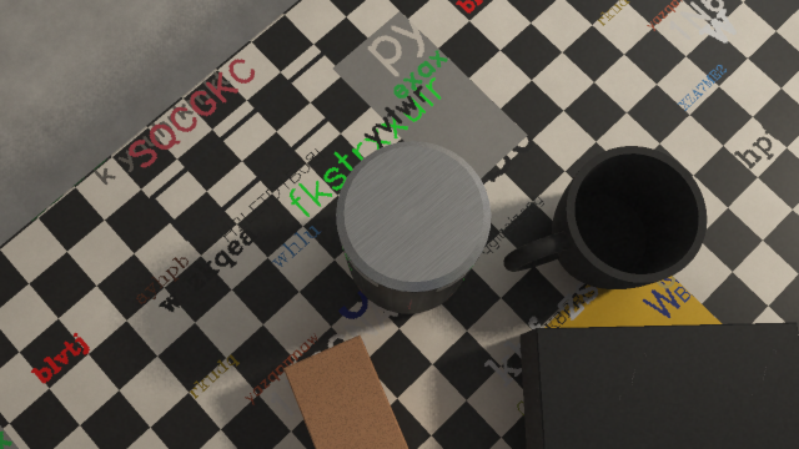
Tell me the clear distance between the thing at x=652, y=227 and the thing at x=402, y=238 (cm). 1.7
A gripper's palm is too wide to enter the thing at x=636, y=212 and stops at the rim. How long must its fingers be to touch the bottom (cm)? 6.4
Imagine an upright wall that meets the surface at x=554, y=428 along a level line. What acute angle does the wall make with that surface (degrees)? 90
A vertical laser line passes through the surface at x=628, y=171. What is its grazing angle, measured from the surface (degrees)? 4
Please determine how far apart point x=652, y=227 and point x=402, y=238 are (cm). 18.5
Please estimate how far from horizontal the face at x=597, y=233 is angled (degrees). 0
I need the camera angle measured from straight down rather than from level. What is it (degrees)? 13
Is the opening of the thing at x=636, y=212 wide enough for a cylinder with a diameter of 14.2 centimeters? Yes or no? No.
